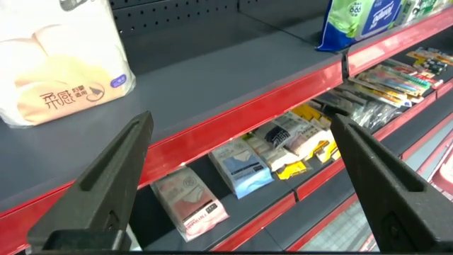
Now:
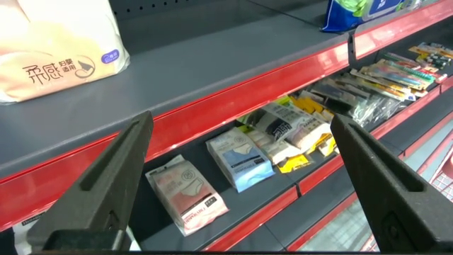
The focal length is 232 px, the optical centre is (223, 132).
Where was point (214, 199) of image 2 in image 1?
[215, 205]
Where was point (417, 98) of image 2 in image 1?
[413, 104]
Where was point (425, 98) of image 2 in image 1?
[421, 104]
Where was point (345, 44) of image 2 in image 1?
[338, 63]
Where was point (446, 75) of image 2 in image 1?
[442, 81]
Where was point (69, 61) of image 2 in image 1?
[81, 87]
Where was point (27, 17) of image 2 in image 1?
[45, 52]
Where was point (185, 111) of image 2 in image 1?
[188, 134]
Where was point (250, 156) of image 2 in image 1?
[250, 163]
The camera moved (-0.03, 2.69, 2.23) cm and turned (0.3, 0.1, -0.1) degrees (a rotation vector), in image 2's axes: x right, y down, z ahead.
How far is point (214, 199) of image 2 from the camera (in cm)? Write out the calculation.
Match in image 1: (215, 205)
Lens distortion: small
Without the rotation = (215, 205) rotated by (-0.3, -0.1, 0.1) degrees = (214, 206)
Shift in y = 206 - 199 = 7 px, too small to triangulate
Estimated depth: about 58.0 cm
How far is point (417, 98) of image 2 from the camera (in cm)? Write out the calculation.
Match in image 1: (413, 104)
Lens distortion: small
Without the rotation = (413, 104) rotated by (-0.3, -0.1, 0.1) degrees = (412, 106)
Shift in y = 106 - 98 = 8 px, too small to triangulate
Estimated depth: about 89.5 cm
